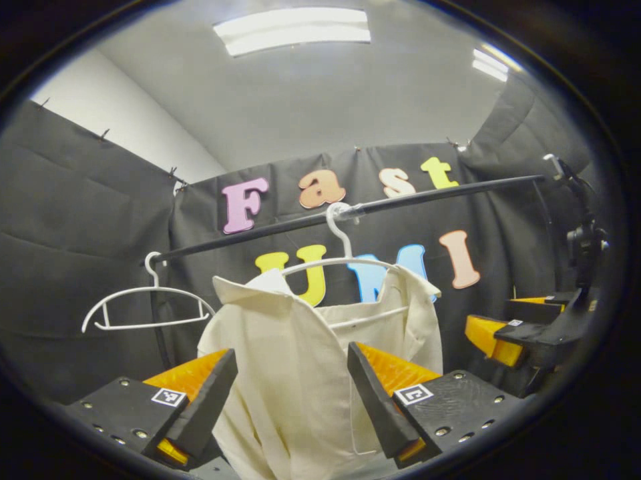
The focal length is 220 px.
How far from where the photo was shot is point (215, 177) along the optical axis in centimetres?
122.1

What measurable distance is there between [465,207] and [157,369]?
1.707 meters

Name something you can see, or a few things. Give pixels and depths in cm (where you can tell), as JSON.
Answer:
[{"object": "white hanger", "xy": [346, 245]}, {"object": "cream shirt", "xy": [290, 373]}, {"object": "black rail", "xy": [370, 208], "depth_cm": 34.7}]

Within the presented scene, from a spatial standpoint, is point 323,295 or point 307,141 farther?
point 307,141

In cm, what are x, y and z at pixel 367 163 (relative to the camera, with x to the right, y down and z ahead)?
(27.6, -48.5, 111.4)

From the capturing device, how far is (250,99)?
66.89 inches

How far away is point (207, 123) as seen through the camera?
189.2 centimetres

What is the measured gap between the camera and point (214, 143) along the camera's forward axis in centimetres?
225.1

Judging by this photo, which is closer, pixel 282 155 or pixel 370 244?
pixel 370 244

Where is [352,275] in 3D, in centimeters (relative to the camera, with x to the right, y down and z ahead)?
(13.6, 16.9, 87.8)

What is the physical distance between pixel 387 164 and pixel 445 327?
38.05 inches

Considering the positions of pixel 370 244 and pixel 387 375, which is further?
pixel 370 244

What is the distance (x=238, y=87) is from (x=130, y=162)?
1.444 meters

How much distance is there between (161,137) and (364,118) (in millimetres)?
2221

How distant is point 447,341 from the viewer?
0.707m

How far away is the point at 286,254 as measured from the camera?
946mm

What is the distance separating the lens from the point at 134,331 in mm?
573

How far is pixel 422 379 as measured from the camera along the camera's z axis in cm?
7.9
